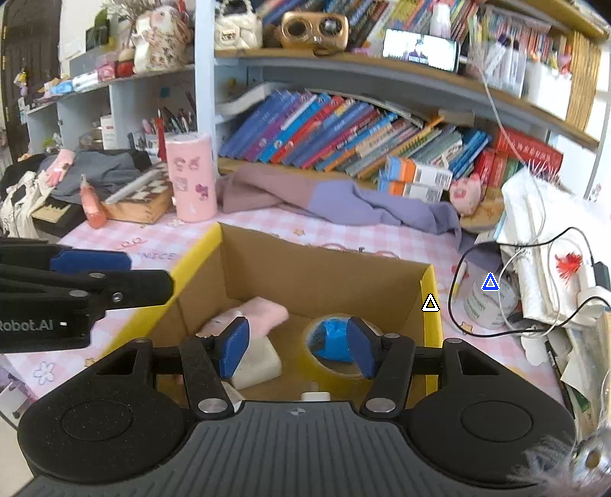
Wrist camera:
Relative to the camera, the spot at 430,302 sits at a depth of 227 mm.
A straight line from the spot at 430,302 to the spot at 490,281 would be 212 mm long.
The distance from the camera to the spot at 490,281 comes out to 352 mm.
